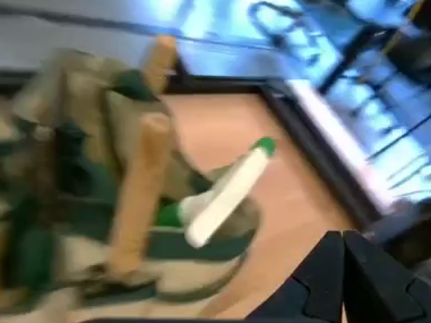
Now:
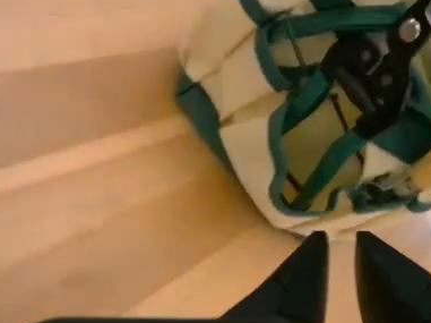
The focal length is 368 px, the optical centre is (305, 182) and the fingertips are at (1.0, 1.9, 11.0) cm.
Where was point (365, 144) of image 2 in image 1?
[68, 240]
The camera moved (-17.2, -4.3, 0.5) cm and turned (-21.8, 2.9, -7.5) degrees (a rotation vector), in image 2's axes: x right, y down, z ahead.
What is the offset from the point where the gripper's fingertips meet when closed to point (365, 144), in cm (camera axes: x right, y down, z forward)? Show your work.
In image 1: (68, 240)
Lens distortion: small
With the camera's turn undone = (68, 240) rotated by (21.8, -2.9, 7.5) degrees = (37, 63)
Shift in x = 37 - 365 = -328 px
Pixels from centre = 37 - 305 = -268 px
Depth = (focal length × move right - pixels from centre × move ahead) / shift = (368 × (-17.2) - (-268) × 0.5) / (-328) = (-6329.6 - (-134)) / (-328) = -6195.6 / (-328) = 18.9 cm
Right of the camera = (x - centre x) × depth / focal length = (365 - 305) × 18.9 / 368 = 3.1 cm
Down from the camera = (y - centre y) × depth / focal length = (144 - 182) × 18.9 / 368 = -2.0 cm
From the fingertips = (right, down, depth) - fingertips = (3.1, -2.0, 18.9) - (1.0, 1.9, 11.0) = (2.1, -3.9, 7.9) cm
Between the fingers? no
